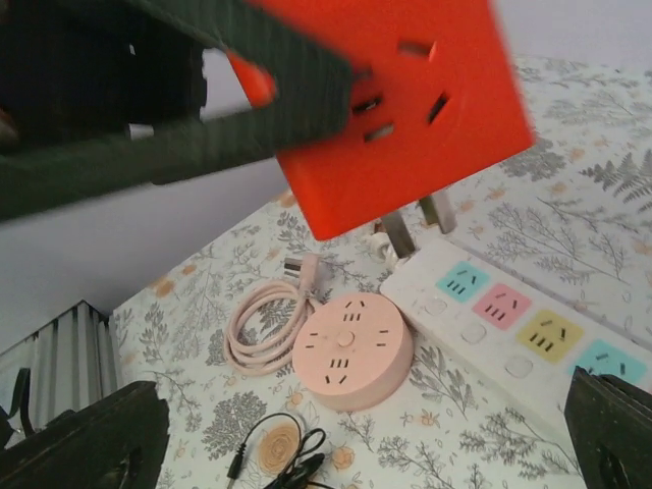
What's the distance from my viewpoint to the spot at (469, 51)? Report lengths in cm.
approx. 9.3 centimetres

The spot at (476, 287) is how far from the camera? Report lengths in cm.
approx. 34.3 centimetres

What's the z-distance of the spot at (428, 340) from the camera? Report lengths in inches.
approx. 14.3 inches

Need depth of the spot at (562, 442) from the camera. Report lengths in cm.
approx. 25.9 centimetres

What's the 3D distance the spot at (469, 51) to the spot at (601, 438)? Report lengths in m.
approx. 0.086 metres

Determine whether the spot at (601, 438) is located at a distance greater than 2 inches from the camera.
yes

